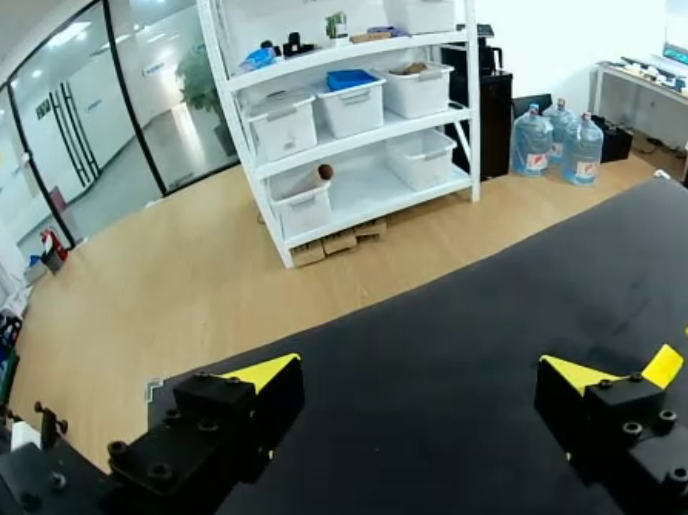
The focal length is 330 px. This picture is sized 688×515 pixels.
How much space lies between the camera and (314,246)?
1.650 meters

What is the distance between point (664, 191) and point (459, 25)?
4.162 ft

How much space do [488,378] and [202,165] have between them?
3.008 meters

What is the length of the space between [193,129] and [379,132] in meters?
2.014

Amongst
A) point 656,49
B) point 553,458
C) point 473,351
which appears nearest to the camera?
point 553,458

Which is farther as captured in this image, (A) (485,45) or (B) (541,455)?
(A) (485,45)

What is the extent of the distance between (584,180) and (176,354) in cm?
245.7

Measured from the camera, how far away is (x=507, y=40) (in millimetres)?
1509

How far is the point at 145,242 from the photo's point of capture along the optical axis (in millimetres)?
2207

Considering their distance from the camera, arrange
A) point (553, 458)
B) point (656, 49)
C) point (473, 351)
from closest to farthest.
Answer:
1. point (553, 458)
2. point (473, 351)
3. point (656, 49)

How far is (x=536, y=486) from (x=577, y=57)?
2.637m

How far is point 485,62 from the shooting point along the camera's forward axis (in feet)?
4.719

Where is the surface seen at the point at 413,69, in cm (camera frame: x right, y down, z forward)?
(29.3, -90.3, 134.6)

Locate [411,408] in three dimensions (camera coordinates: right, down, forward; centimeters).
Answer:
(6.7, 16.8, 32.6)

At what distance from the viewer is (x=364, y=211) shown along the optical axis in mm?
1589

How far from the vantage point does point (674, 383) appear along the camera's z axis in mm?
212

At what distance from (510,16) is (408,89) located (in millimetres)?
1049

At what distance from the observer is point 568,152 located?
1.537 meters

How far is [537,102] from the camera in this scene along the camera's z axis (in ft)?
5.768

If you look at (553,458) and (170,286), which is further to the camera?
(170,286)

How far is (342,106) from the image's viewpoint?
1.247m

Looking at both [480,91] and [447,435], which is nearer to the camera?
[447,435]

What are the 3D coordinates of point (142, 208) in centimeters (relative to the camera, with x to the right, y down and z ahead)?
(-200.9, -43.3, 270.7)
